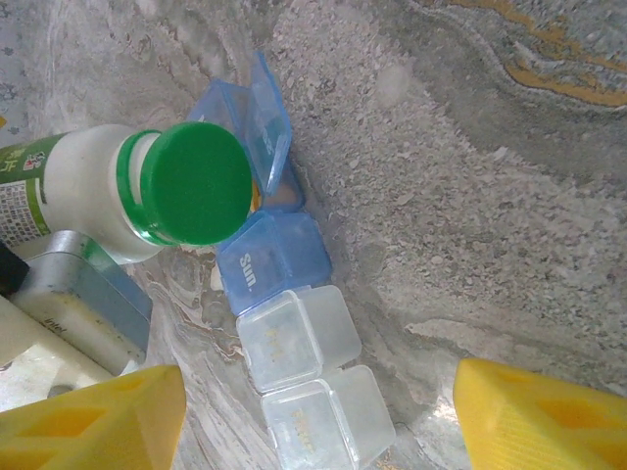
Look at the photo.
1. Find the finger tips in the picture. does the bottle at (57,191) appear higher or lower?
higher
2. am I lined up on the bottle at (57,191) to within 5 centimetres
no
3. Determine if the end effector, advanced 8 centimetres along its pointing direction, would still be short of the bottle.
no
